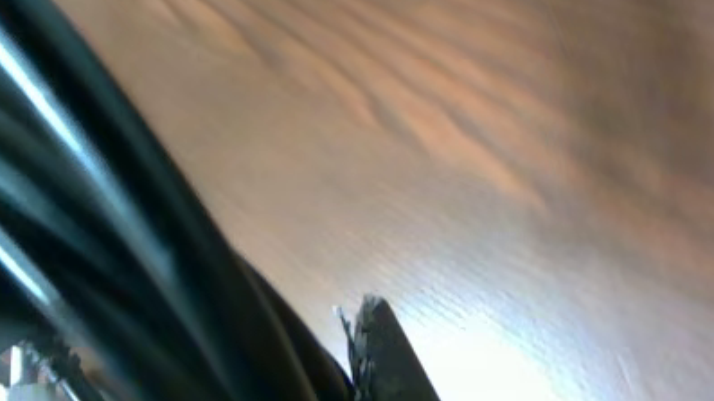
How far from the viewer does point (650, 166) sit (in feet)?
0.71

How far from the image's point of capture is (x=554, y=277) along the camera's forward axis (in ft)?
0.75

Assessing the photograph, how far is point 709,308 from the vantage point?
0.20 meters

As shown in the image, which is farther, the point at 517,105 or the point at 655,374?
the point at 517,105

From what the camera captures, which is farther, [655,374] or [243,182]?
[243,182]

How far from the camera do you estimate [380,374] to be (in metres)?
0.07

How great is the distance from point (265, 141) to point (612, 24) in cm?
17.6

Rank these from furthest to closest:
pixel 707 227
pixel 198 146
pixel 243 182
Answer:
pixel 198 146 → pixel 243 182 → pixel 707 227

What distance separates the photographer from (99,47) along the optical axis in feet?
1.36

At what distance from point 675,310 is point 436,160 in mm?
104

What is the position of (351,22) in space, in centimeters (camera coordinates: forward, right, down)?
(29.2, -0.3, -9.1)

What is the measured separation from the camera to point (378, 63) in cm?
28.1

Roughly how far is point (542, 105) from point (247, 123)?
0.16 metres

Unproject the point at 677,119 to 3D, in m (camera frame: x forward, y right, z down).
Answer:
(0.212, 0.112, -0.029)

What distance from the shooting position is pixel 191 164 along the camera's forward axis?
0.35 metres

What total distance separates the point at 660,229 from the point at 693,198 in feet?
0.05

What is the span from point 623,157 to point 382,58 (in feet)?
0.38

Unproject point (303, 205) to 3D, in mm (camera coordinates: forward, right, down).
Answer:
(296, -28, 2)

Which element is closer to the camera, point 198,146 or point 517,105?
point 517,105

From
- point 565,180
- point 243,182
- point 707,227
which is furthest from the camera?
point 243,182

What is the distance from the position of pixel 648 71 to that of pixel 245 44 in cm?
21.0

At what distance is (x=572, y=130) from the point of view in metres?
0.23

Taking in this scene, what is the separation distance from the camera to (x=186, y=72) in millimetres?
357
